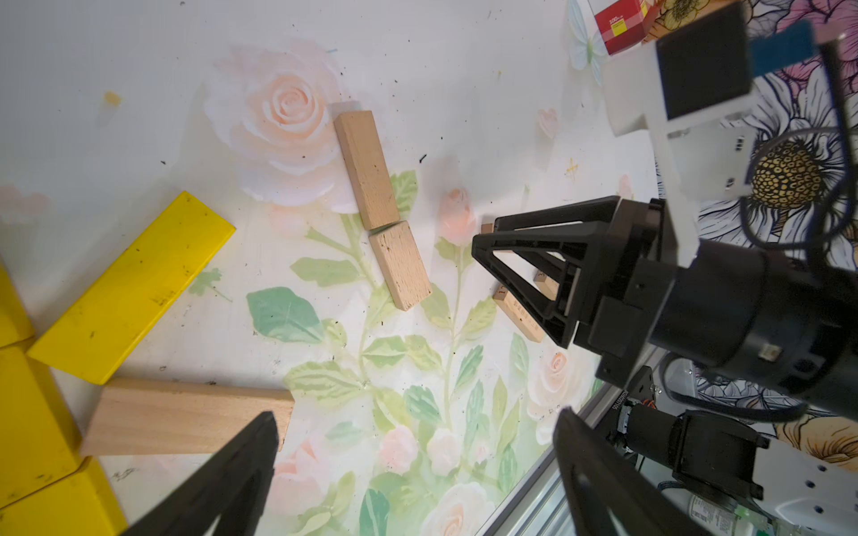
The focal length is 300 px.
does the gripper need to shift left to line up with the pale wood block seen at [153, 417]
Yes.
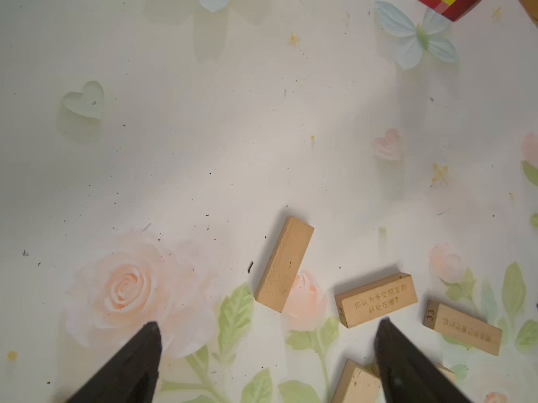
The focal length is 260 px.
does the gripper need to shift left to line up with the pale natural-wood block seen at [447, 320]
No.
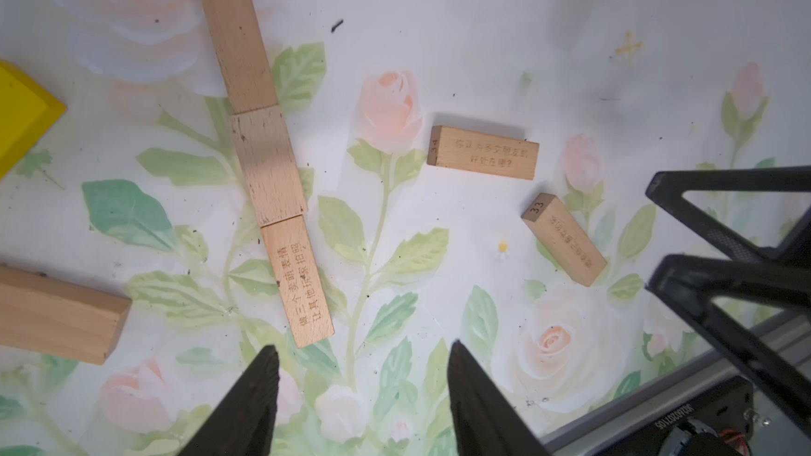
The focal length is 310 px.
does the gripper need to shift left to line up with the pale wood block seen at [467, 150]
No.
